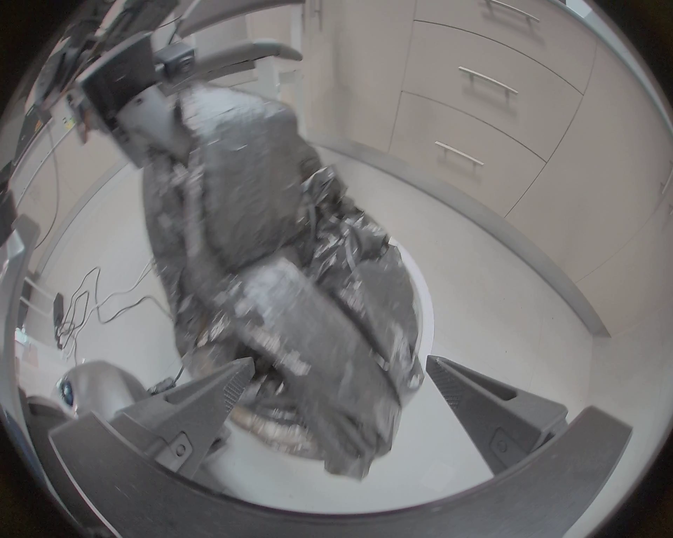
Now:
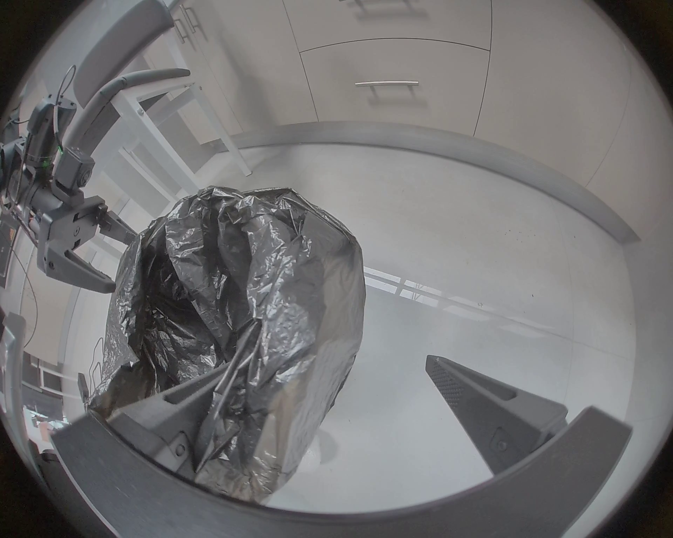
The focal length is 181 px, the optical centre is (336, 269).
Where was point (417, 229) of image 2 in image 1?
[439, 276]
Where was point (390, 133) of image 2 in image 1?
[440, 187]
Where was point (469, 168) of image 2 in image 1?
[490, 238]
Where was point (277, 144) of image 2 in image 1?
[338, 151]
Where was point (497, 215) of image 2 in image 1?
[499, 284]
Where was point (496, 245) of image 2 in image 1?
[491, 306]
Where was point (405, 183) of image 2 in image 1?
[440, 234]
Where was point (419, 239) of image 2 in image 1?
[439, 284]
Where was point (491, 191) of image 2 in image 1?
[500, 263]
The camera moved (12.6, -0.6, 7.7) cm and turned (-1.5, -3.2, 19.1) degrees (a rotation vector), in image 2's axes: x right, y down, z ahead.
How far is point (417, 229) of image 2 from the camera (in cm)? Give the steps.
In image 1: (439, 276)
Lens distortion: too large to triangulate
Depth by eye ≈ 36.6 cm
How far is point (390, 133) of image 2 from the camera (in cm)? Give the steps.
In image 1: (440, 187)
Lens distortion: too large to triangulate
Depth by eye ≈ 47.7 cm
